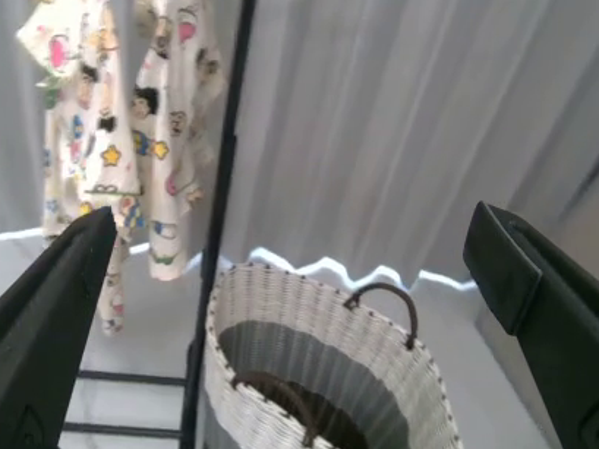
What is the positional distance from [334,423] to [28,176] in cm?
113.8

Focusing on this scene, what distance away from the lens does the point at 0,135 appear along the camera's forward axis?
4.259 ft

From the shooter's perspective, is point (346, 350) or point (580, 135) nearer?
point (346, 350)

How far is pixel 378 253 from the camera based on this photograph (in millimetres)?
1723

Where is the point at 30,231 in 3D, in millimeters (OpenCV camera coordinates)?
(-893, 24, 1496)

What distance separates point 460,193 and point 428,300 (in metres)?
0.411

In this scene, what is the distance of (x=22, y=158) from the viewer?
4.445ft

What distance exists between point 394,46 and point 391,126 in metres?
0.231

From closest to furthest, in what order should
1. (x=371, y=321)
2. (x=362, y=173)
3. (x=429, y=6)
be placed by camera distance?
(x=371, y=321)
(x=429, y=6)
(x=362, y=173)

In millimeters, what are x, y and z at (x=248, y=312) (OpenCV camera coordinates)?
(-112, 190, 1021)

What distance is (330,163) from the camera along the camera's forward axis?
1468mm

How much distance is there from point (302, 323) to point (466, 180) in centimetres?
83.2

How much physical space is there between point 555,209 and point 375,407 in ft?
3.606

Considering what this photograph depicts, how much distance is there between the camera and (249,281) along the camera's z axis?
3.236 feet

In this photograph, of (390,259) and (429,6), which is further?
(390,259)

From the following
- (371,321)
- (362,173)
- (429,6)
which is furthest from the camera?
(362,173)

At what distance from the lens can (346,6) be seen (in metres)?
1.185

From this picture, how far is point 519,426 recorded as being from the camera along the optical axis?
138.8 centimetres

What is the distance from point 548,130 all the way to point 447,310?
67.5 cm

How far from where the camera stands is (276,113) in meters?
1.334

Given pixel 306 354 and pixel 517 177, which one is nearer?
pixel 306 354

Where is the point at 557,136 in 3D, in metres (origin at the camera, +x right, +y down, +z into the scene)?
(0.788, -0.269, 1.524)

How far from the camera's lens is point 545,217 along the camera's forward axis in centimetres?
172.2
